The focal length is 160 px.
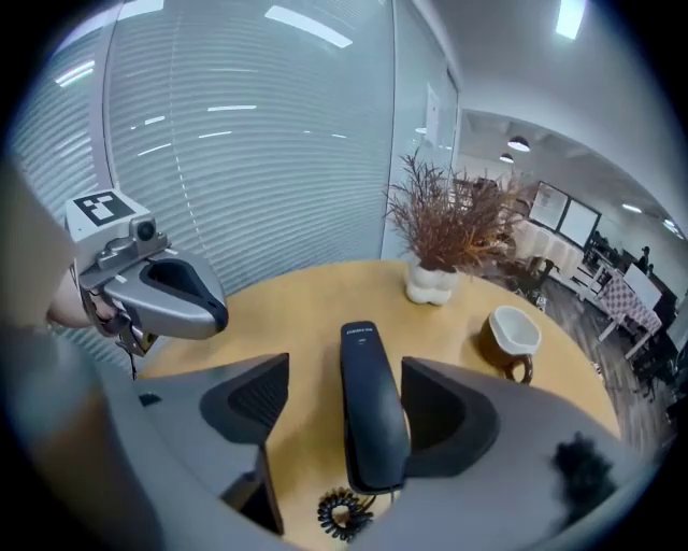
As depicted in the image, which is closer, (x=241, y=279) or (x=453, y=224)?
(x=453, y=224)

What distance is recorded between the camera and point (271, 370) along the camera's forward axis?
0.067 metres

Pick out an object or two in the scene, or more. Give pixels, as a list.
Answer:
- cord [341, 512]
- phone [369, 419]

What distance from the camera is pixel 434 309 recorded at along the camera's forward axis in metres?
0.296

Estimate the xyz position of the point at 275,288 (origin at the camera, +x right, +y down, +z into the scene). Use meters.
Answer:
(-0.160, 0.031, 0.345)

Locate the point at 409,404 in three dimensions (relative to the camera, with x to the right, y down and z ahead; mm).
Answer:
(36, 74, 75)

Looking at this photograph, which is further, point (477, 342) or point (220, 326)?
point (477, 342)

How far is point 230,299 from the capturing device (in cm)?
31.3

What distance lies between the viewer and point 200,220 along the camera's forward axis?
31.2 centimetres

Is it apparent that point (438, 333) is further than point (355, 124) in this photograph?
No

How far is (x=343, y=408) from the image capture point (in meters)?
0.166

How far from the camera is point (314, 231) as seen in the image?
2.021 ft

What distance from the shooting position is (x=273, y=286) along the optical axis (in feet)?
1.157

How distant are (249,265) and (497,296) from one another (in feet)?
2.280

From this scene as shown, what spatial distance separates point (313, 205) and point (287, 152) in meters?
0.202

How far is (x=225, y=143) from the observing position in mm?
278

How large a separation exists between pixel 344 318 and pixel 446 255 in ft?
0.648

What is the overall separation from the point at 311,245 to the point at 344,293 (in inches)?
13.93
